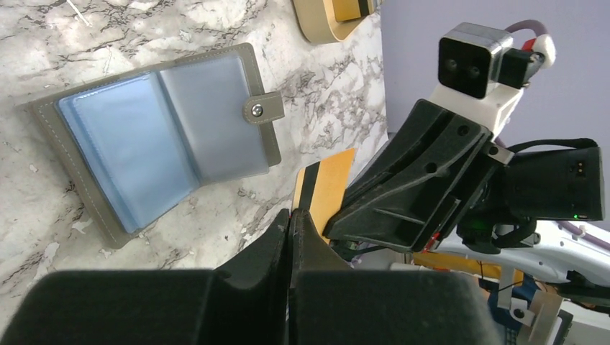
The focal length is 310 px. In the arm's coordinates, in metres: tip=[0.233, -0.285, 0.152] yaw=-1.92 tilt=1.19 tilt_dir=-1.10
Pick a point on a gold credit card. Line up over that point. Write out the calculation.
Gold credit card: at (323, 177)
Going straight down, the gripper lands at: (134, 190)
Gap right in the picture ≈ 0.016 m
Gap up in the picture ≈ 0.017 m
Picture right, in the arm's axes = (cos(yaw), sin(yaw)) = (cos(-1.92), sin(-1.92)) = (-0.342, -0.940)
Picture up, in the arm's axes = (-sin(yaw), cos(yaw)) = (0.940, -0.342)
Move = gap right × picture right + gap up × picture up = 0.016 × (-0.342, -0.940) + 0.017 × (0.940, -0.342) = (0.011, -0.021) m
Target = tip + move = (0.233, -0.285) + (0.011, -0.021) = (0.244, -0.306) m
Length of the move = √(0.011² + (-0.021)²) = 0.024 m
Already lined up (within 0.02 m)? 0.024 ≥ 0.02, so no
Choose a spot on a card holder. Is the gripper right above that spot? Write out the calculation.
Card holder: at (160, 131)
Going straight down, the gripper lands at: (134, 190)
Gap right in the picture ≈ 0.020 m
Gap up in the picture ≈ 0.041 m
Picture right, in the arm's axes = (cos(yaw), sin(yaw)) = (cos(-1.92), sin(-1.92)) = (-0.342, -0.940)
Picture up, in the arm's axes = (-sin(yaw), cos(yaw)) = (0.940, -0.342)
Move = gap right × picture right + gap up × picture up = 0.020 × (-0.342, -0.940) + 0.041 × (0.940, -0.342) = (0.032, -0.033) m
Target = tip + move = (0.233, -0.285) + (0.032, -0.033) = (0.265, -0.318) m
Length of the move = √(0.032² + (-0.033)²) = 0.046 m
Lined up (within 0.02 m)? 0.046 ≥ 0.02, so no
